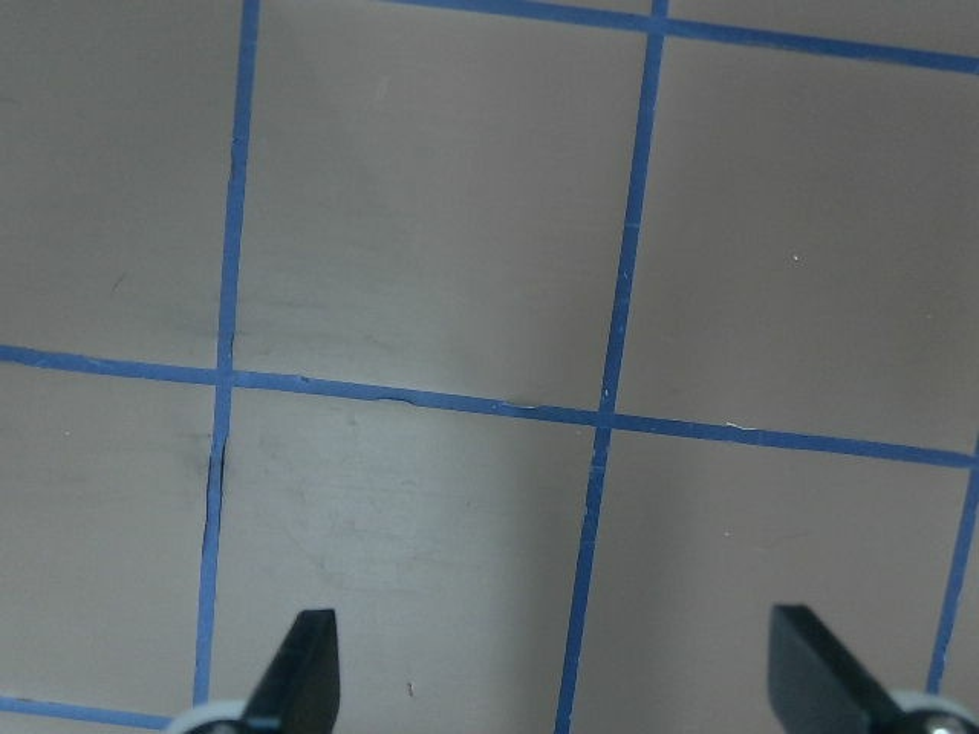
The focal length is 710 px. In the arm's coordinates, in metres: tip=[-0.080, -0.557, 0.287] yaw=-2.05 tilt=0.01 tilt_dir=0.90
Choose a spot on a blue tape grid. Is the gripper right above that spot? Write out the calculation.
Blue tape grid: at (225, 378)
Where the gripper would land: (518, 413)
Gap right in the image ~ -0.184 m
Gap up in the image ~ 0.024 m
Image right, in the arm's axes = (cos(yaw), sin(yaw)) = (cos(-2.05), sin(-2.05)) = (-0.461, -0.887)
Image up, in the arm's axes = (-sin(yaw), cos(yaw)) = (0.887, -0.461)
Move = gap right * image right + gap up * image up = -0.184 * (-0.461, -0.887) + 0.024 * (0.887, -0.461) = (0.106, 0.152) m
Goal = tip + move = (-0.080, -0.557) + (0.106, 0.152) = (0.026, -0.405) m
Length of the move = sqrt(0.106**2 + 0.152**2) = 0.185 m
Lined up (within 0.02 m)? 0.185 >= 0.02, so no
